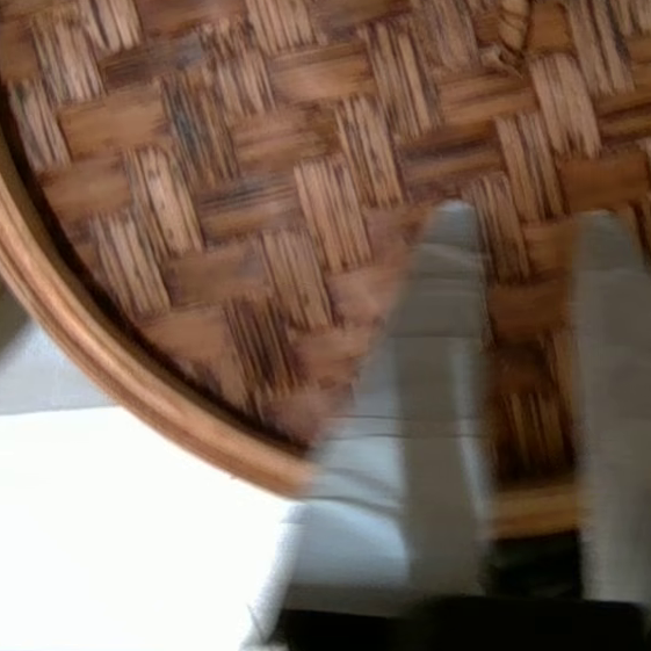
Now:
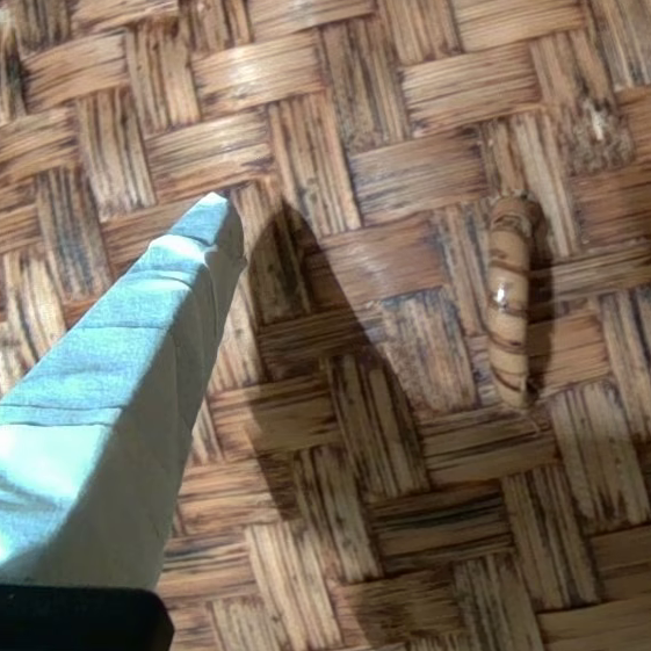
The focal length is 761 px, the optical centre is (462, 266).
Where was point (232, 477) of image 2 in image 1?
[285, 125]
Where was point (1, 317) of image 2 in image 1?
[69, 1]
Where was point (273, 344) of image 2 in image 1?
[321, 16]
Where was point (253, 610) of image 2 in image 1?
[301, 230]
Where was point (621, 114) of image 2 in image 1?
out of view
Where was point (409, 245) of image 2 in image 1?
out of view
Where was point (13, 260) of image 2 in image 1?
out of view
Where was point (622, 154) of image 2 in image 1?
out of view
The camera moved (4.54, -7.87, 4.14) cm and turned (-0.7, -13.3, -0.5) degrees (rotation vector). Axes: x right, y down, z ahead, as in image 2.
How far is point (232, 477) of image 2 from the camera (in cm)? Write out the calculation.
Match in image 1: (285, 125)
Lens distortion: small
Without the rotation = (285, 125) rotated by (0.7, 13.3, 0.5) degrees = (466, 118)
Shift in y = 118 - 477 = -359 px
Pixels from centre = 118 - 266 = -148 px
Depth = (focal length * move down - pixels from centre * move ahead) / shift = (761 * (-7.87) - (-148) * 4.14) / (-359) = (-5989.07 - (-612.72)) / (-359) = -5376.35 / (-359) = 15.0 cm
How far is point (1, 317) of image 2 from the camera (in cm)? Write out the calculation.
Match in image 1: (69, 1)
Lens distortion: small
Without the rotation = (69, 1) rotated by (0.7, 13.3, 0.5) degrees = (273, 11)
Shift in y = 11 - 317 = -306 px
Pixels from centre = 11 - 266 = -255 px
Depth = (focal length * move down - pixels from centre * move ahead) / shift = (761 * (-7.87) - (-255) * 4.14) / (-306) = (-5989.07 - (-1055.7)) / (-306) = -4933.37 / (-306) = 16.1 cm
